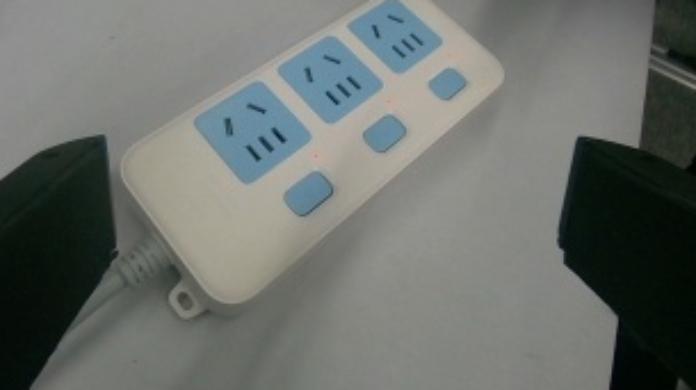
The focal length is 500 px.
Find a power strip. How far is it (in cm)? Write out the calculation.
Pixel: (261, 169)
Edge pixels: (247, 78), (355, 208)
Size in pixels = √((355 − 247)² + (208 − 78)²) = 169 px
Physical size ≈ 6.8 cm
Depth = focal length × physical size ÷ size in pixels = 500 × 6.8 ÷ 169 = 20.1 cm
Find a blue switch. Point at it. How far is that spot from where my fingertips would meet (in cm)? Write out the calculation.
Where the fingertips would meet: pixel (334, 156), depth ≈ 11.4 cm
Blue switch: pixel (311, 192), depth ≈ 18.3 cm
Ahead = object depth − fingertip depth = 18.3 − 11.4 = 6.9 cm
Right of the fingertips ≈ -0.3 cm
Down from the fingertips ≈ 1.8 cm
Straight-line distance = √(ahead² + right² + down²) = √(6.9² + (-0.3)² + 1.8²) = 7.1 cm
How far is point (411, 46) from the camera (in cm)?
22.4
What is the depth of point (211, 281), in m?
0.163
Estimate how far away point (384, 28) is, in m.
0.227
